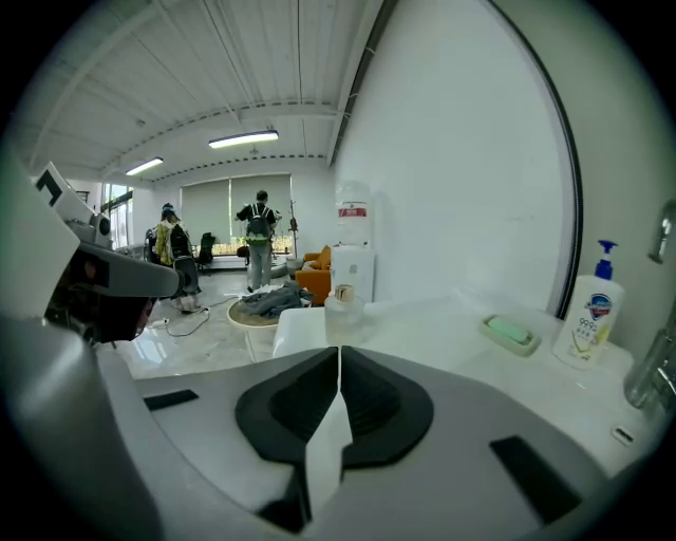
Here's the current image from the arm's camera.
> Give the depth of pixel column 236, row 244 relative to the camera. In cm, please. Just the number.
390.1
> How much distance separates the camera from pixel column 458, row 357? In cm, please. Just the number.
20.8
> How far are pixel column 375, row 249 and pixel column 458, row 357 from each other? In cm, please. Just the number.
101.9
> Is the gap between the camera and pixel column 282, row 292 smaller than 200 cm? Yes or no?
Yes
